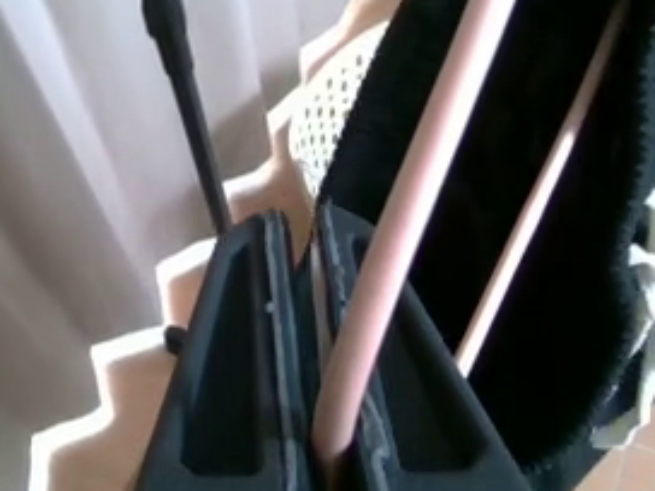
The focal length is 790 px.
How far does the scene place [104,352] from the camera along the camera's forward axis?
129.9cm

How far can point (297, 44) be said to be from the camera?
1.414 m

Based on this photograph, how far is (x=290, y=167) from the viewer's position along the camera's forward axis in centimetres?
154.4

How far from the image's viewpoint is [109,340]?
4.249 feet

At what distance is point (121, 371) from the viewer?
1.373m

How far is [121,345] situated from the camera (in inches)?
52.57

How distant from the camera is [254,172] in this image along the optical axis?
153.5 cm

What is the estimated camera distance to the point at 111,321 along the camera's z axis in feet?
4.172
